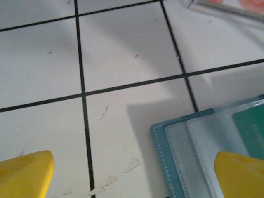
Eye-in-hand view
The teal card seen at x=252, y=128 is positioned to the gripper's right.
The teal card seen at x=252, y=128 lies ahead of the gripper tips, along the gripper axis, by 4 cm.
